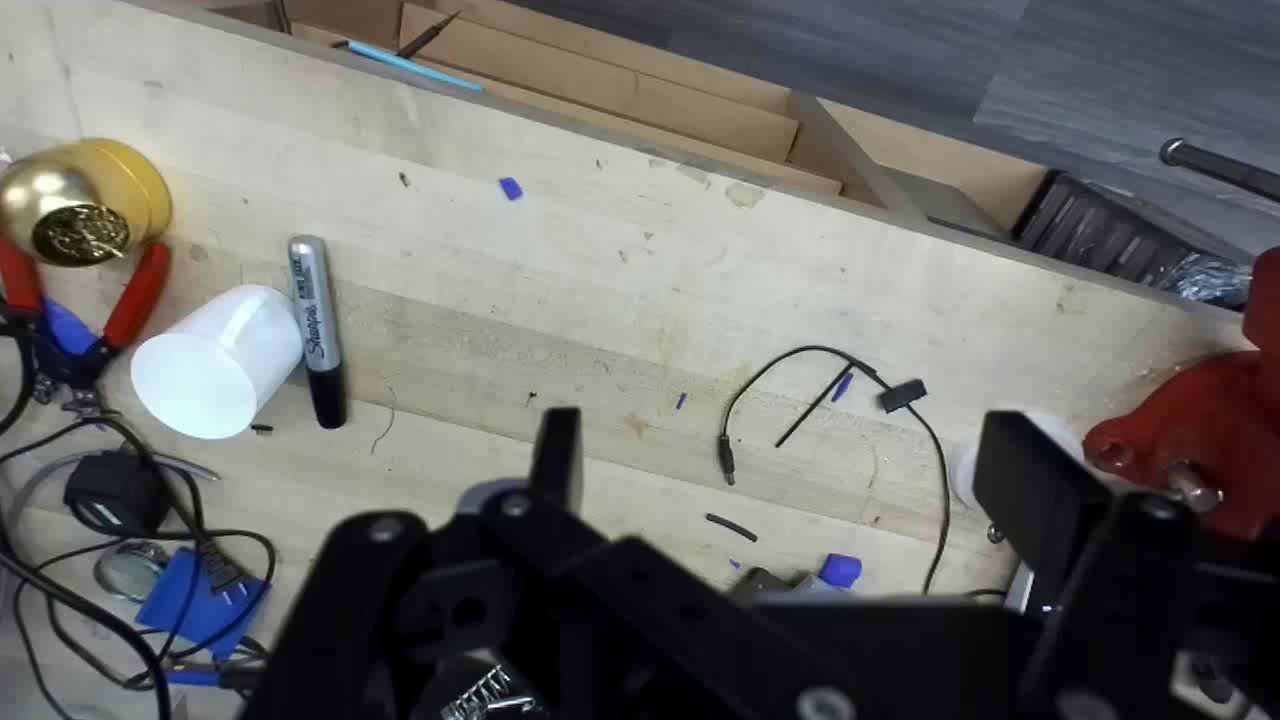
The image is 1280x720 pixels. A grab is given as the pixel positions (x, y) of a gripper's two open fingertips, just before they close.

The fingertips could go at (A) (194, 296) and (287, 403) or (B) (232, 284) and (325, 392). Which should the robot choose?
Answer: A

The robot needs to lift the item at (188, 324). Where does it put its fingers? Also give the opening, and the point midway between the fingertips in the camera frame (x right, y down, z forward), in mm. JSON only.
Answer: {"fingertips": [[191, 299], [273, 414]], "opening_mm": 87, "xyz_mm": [-255, -2, 456]}

